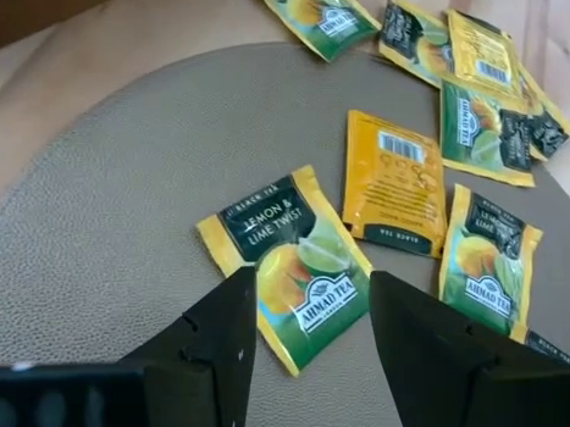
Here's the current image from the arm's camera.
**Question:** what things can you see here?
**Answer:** tea sachets, a grey round surface, black gripper fingers

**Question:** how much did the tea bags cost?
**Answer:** i can't tell the price from the photo.

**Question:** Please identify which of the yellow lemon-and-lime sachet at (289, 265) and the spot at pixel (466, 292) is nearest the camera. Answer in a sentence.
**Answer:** Pretty sure it's the yellow lemon-and-lime sachet at (289, 265).

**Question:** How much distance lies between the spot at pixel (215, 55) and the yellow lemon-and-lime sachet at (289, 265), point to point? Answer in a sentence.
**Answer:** The distance is about 12 cm.

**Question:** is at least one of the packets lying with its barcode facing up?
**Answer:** yes, there's a yellow one with its barcode showing.

